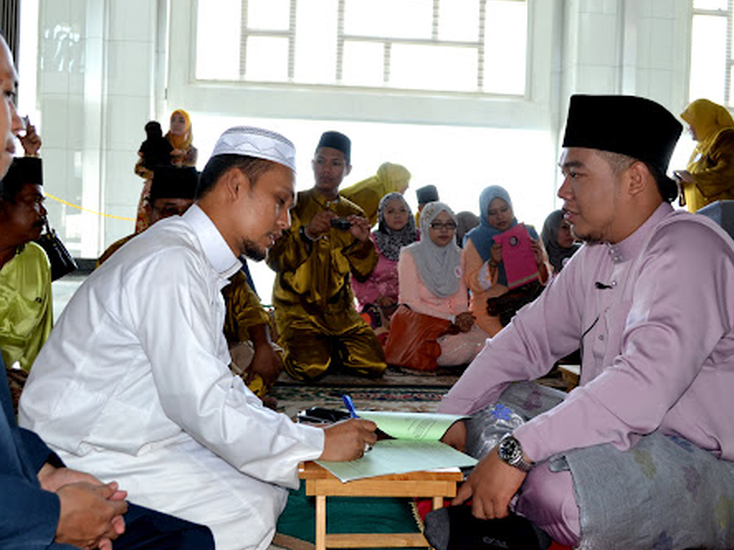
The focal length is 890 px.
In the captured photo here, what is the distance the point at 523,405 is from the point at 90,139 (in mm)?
8788

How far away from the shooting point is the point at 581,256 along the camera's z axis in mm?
2686

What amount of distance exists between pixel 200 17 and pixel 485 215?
6147 mm

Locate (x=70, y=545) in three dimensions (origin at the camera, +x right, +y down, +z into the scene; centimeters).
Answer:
(-42, 38, 124)

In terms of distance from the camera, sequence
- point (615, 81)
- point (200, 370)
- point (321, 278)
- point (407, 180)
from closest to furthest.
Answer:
point (200, 370), point (321, 278), point (407, 180), point (615, 81)

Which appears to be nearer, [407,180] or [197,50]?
[407,180]

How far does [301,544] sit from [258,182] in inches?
38.8

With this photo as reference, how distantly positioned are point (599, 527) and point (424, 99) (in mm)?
10439

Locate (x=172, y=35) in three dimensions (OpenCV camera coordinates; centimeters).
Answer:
(-248, -306, 1138)

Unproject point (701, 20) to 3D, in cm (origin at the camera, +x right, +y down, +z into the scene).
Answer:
(442, -336, 1212)

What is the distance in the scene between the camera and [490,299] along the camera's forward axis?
21.3 feet

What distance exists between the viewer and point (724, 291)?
86.9 inches

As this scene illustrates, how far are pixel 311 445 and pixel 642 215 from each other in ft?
3.61

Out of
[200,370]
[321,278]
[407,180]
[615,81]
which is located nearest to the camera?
[200,370]

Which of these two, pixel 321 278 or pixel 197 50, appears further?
pixel 197 50

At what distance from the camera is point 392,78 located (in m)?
12.2

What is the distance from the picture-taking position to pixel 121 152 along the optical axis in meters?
10.6

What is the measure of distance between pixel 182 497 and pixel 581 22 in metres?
10.6

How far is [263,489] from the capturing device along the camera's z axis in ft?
7.41

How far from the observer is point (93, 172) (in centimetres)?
1040

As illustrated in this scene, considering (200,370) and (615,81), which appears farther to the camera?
(615,81)

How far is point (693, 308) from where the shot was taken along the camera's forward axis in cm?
214

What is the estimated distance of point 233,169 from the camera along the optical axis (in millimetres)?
2270
